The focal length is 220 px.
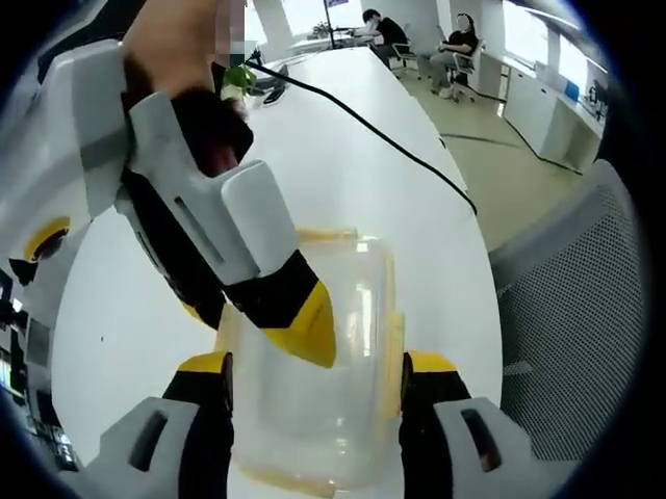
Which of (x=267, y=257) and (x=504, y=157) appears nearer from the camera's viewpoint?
(x=267, y=257)

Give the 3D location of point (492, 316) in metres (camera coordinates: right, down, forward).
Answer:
(0.164, 0.064, 0.163)

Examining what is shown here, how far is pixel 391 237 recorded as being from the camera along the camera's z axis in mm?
228

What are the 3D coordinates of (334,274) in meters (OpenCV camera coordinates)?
(0.009, 0.023, 0.217)

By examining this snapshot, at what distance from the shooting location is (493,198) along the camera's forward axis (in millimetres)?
1143

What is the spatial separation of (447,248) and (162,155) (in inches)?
9.50

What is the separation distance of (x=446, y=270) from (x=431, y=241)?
0.04m

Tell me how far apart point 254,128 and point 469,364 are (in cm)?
56.8

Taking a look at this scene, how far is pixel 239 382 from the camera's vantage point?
17.7 cm

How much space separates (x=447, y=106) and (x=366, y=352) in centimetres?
273.2

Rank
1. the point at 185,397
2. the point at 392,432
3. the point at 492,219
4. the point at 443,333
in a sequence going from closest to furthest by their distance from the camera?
the point at 185,397
the point at 392,432
the point at 443,333
the point at 492,219

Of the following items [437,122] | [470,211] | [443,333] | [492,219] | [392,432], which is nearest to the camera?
[392,432]

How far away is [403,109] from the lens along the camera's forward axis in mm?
376

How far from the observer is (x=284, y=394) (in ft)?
0.55

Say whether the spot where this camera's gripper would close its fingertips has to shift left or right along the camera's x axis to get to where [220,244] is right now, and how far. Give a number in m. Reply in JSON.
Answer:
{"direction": "left", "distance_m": 0.027}

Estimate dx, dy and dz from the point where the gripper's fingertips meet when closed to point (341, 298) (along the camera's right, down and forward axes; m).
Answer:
(0.018, -0.006, 0.079)

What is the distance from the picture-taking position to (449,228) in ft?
0.72

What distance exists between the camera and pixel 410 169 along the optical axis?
0.907ft

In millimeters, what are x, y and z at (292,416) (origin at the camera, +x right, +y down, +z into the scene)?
(-29, 147, 154)

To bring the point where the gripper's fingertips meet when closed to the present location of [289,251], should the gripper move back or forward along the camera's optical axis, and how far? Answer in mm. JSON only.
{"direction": "back", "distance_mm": 55}

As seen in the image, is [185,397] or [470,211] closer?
[185,397]

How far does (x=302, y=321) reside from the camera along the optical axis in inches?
3.00

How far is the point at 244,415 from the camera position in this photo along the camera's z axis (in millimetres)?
158

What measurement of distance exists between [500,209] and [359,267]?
1448mm

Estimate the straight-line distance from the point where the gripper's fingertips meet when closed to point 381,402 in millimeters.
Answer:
95

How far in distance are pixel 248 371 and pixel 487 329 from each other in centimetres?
23.5

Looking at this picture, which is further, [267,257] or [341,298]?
[341,298]
